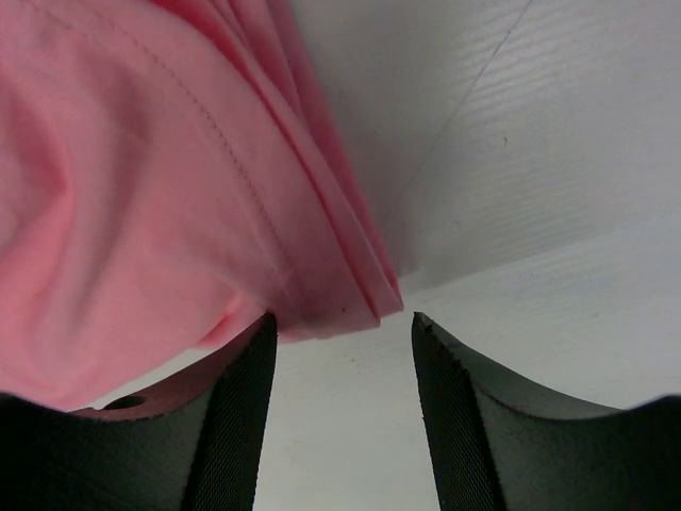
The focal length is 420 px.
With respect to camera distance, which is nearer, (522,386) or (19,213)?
(522,386)

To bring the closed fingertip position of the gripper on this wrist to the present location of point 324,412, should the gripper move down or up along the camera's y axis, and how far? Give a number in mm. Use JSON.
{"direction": "down", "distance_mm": 61}

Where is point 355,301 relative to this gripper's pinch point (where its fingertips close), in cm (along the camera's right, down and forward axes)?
(0.4, -0.4, -0.3)

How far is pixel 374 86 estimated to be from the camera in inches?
4.30

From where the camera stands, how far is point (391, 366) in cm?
19.0

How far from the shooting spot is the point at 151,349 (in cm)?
16.6

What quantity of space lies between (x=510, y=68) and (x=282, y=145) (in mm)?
62

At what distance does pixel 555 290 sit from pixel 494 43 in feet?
0.31

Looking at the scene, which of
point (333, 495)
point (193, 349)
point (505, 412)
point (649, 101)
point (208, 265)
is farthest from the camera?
point (333, 495)

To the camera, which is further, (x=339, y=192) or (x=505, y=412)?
(x=339, y=192)

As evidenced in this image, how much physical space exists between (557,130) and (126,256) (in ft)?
0.46

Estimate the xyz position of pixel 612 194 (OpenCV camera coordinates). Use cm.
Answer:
(8.2, -2.1, 12.9)

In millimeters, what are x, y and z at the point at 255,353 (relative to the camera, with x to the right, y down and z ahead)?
(-25, 25, 113)

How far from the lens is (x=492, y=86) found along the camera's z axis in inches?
4.27

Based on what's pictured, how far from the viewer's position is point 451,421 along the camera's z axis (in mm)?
94

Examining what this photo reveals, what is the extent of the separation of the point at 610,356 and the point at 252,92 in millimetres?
180

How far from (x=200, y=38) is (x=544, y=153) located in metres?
0.10

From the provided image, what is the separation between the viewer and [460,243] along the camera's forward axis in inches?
5.62

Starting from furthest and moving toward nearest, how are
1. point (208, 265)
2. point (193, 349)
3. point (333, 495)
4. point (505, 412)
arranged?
1. point (333, 495)
2. point (193, 349)
3. point (208, 265)
4. point (505, 412)

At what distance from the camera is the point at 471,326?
0.17m

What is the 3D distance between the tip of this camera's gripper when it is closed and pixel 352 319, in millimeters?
6

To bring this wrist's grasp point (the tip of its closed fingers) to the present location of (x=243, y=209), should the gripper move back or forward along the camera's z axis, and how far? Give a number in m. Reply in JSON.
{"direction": "back", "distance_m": 0.025}

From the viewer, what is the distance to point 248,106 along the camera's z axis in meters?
0.11

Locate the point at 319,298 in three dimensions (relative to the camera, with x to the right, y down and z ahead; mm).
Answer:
(-10, 13, 146)

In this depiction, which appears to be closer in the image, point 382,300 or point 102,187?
point 102,187

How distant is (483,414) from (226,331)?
4.47 inches

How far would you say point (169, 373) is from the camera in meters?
0.19
